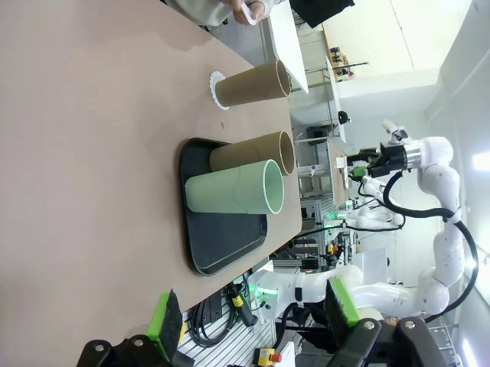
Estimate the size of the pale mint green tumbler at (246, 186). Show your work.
Physical size ≈ 17.0 cm
Endpoints: (185, 186), (283, 186)
Apparent size = 283 - 185 = 98 px
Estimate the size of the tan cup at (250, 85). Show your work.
Physical size ≈ 16.9 cm
Endpoints: (216, 94), (288, 76)
Apparent size = √((288 - 216)² + (94 - 76)²) = 74 px
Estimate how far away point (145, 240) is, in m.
0.392
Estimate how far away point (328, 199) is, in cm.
268.9
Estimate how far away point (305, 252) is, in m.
2.762
